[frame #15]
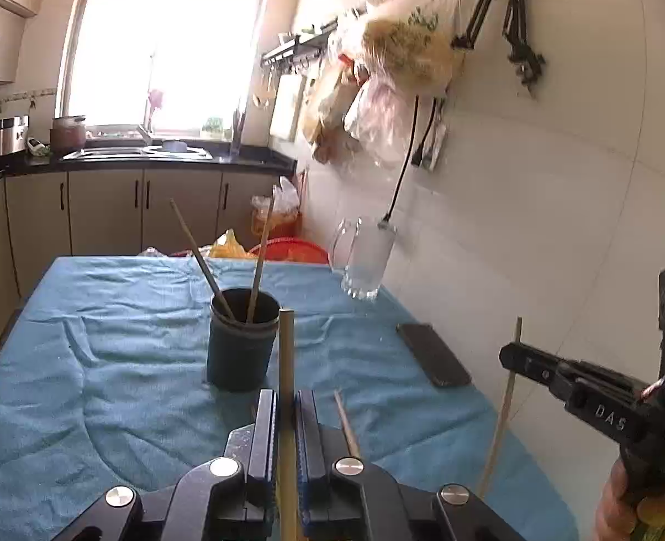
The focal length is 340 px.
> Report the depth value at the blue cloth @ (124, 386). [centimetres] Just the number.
31.8
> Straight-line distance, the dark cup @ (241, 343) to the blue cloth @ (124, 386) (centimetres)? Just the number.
15.2
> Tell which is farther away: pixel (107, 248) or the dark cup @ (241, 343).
pixel (107, 248)
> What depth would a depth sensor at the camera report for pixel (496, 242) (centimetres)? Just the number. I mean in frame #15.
63.0
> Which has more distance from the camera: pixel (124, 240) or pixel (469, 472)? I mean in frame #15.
pixel (124, 240)
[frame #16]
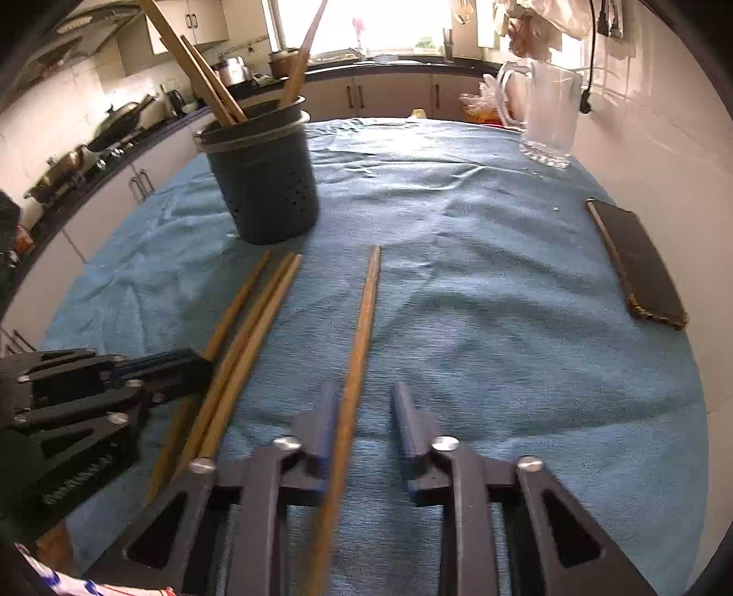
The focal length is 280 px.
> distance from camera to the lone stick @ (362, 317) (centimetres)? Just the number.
15.7
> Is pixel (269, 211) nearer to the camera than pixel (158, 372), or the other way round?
pixel (158, 372)
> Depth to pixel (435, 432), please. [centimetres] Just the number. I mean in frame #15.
39.4
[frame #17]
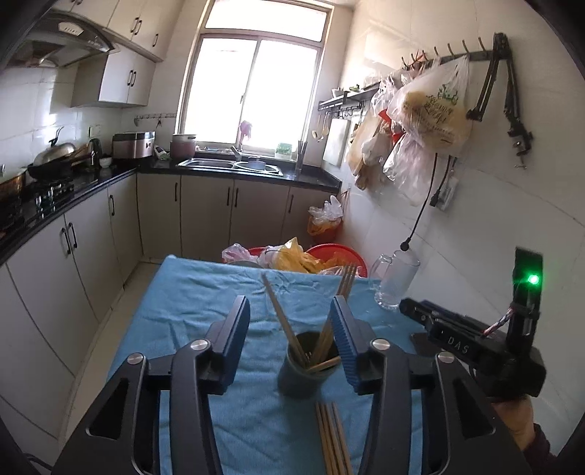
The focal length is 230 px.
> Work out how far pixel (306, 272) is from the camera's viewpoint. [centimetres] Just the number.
91.8
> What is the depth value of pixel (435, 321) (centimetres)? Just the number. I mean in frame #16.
15.2
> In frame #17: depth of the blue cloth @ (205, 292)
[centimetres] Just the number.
48.9
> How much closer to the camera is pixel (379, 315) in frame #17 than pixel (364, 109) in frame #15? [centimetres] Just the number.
27.7
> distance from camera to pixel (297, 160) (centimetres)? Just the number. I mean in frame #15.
157.7
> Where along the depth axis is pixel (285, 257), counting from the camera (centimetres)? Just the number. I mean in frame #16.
19.5
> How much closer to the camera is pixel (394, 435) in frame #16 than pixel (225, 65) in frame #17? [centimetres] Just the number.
136.4
